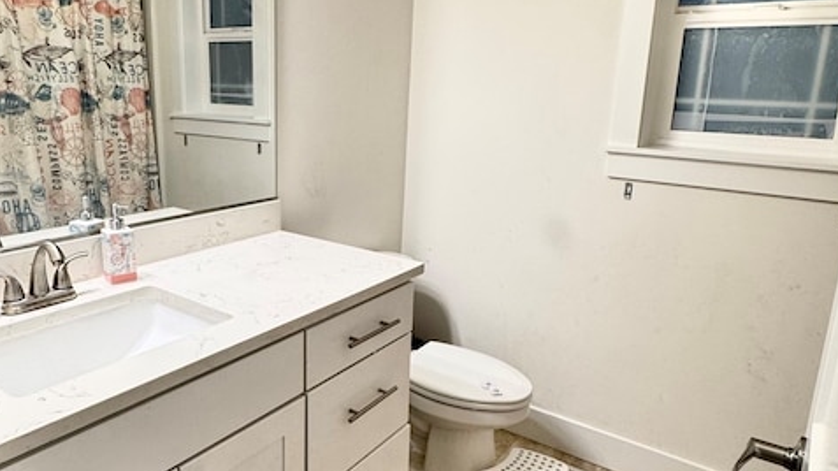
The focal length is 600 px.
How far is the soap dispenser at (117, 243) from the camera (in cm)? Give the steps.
Edge pixels: (112, 204), (123, 283)
Actual size ≈ 18.3 cm
Size in the image = √((123 − 112)² + (283 − 204)²) = 80 px
Depth = focal length × actual size ÷ size in the image = 600 × 18.3 ÷ 80 = 137.2 cm
